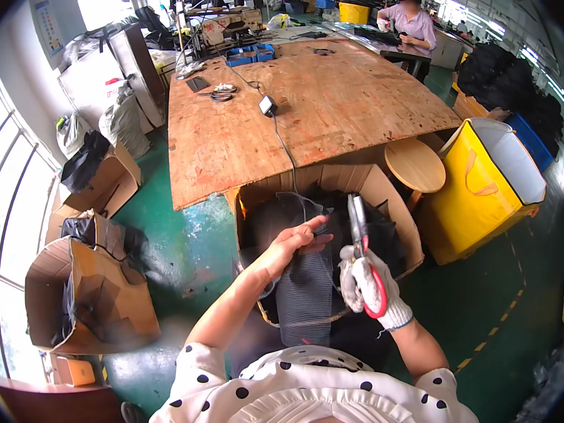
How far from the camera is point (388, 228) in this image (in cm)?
57.3

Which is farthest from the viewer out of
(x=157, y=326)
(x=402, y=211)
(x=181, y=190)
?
(x=157, y=326)

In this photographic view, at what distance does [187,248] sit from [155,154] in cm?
106.0

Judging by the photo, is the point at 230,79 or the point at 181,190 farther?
the point at 230,79

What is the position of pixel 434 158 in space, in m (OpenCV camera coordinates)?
(0.634, -0.222, 0.719)

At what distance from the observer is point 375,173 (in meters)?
0.735

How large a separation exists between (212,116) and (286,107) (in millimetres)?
259

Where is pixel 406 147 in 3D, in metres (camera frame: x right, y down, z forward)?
(0.504, -0.262, 0.750)

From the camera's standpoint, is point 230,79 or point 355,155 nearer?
point 230,79

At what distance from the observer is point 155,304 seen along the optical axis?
1.063 meters

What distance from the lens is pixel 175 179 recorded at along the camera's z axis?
21.89 inches

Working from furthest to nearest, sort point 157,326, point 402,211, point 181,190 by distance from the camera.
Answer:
point 157,326 > point 402,211 > point 181,190

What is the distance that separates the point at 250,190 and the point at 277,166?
0.217 metres

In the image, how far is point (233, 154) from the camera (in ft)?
1.900

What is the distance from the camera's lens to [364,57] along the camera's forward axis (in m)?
0.965

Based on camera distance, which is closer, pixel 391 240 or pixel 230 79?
pixel 391 240

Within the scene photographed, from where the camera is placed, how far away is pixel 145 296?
99.2cm

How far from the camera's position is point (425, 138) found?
1021mm

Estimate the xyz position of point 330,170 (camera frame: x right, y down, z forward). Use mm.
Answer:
(174, -148, 757)

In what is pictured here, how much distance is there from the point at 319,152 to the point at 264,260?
0.353 meters

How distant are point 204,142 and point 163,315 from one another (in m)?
1.031

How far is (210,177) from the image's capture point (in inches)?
21.55

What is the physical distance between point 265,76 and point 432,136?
3.321ft
